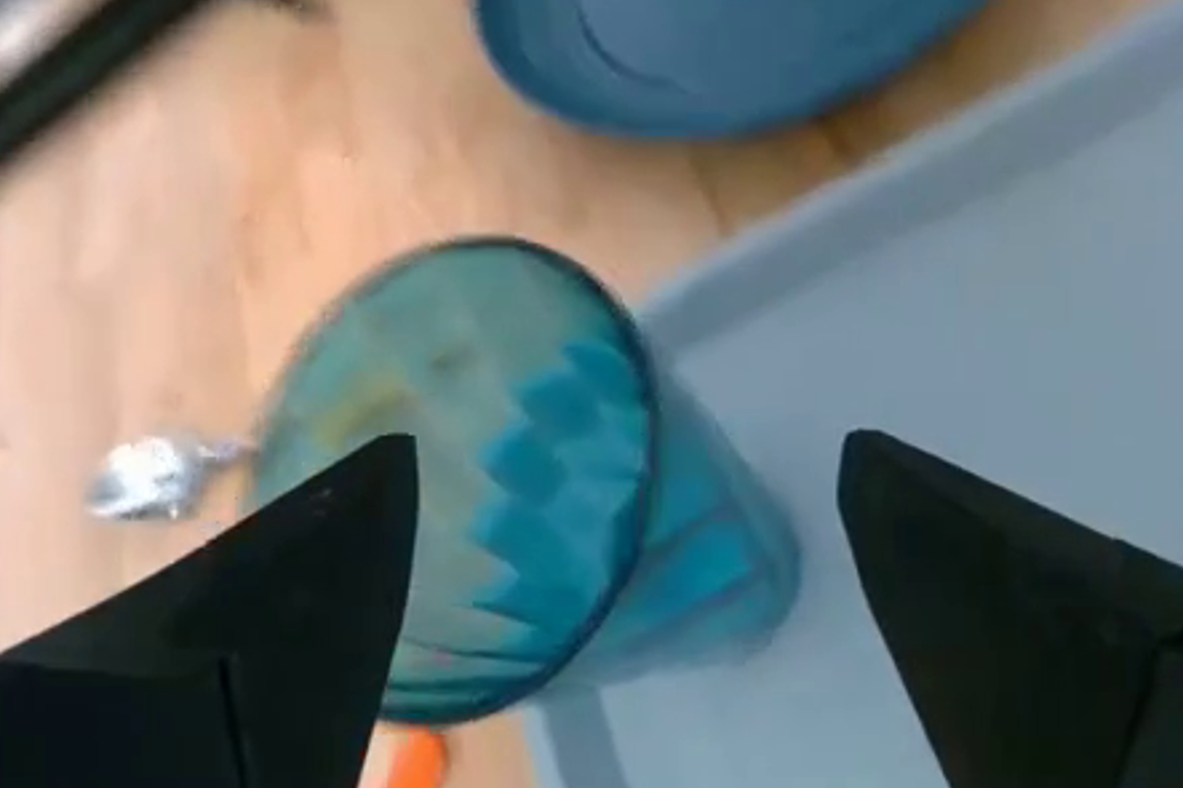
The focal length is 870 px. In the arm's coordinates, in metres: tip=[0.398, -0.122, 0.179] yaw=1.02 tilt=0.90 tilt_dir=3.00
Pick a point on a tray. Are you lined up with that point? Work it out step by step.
Tray: pixel (1088, 300)
Where the gripper would land if lowered vertically: (880, 629)
Gap right in the picture ≈ 0.074 m
Gap up in the picture ≈ 0.086 m
Picture right, in the arm's axes = (cos(yaw), sin(yaw)) = (cos(1.02), sin(1.02)) = (0.523, 0.852)
Picture up, in the arm's axes = (-sin(yaw), cos(yaw)) = (-0.852, 0.523)
Move = gap right × picture right + gap up × picture up = 0.074 × (0.523, 0.852) + 0.086 × (-0.852, 0.523) = (-0.035, 0.108) m
Target = tip + move = (0.398, -0.122) + (-0.035, 0.108) = (0.363, -0.014) m
Distance to move = √((-0.035)² + 0.108²) = 0.114 m
Lined up (within 0.02 m)? 0.114 ≥ 0.02, so no
